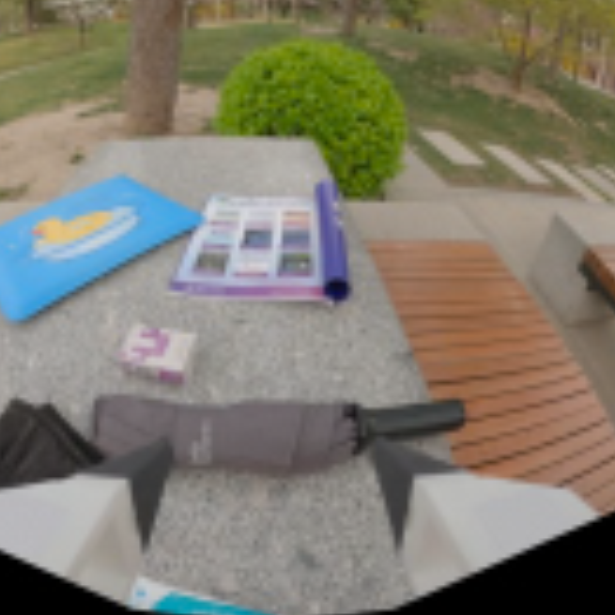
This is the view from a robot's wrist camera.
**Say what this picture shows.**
Several everyday items, including an umbrella, a small box and some printed materials, are laid out on a grey stone surface outdoors.

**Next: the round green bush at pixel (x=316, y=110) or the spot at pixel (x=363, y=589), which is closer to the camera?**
spot at pixel (x=363, y=589)

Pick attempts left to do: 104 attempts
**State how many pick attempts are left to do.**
There are 104 pick attempts left to do.

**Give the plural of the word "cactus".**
The plural of "cactus" is "cacti" or "cactuses".

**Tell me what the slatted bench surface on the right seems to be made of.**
It seems to be made of wood.

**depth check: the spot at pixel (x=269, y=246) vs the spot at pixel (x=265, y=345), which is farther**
spot at pixel (x=269, y=246)

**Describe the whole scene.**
A gripper is held over a speckled grey stone surface in a park, with an umbrella, a small box, a colourful printed booklet and a blue item with a yellow duck on it. A slatted seat is to the right, and a round green bush, grass and trees are in the background.

